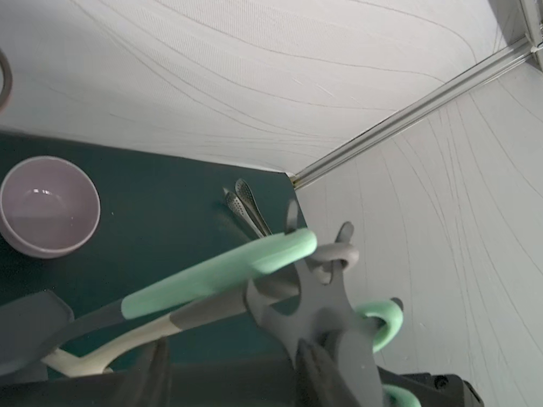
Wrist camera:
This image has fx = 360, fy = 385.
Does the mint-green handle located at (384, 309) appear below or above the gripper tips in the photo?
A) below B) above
B)
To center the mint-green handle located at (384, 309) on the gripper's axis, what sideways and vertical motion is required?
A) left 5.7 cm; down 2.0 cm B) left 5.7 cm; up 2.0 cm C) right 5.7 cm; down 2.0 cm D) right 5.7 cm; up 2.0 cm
C)
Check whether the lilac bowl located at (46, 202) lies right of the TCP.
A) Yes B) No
B)
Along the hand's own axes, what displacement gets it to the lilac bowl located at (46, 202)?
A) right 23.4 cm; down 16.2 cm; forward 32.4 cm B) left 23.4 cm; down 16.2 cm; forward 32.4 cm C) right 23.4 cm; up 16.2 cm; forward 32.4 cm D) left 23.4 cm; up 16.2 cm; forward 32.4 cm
B)
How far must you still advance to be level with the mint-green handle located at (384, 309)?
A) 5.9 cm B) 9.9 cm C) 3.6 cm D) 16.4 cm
C)
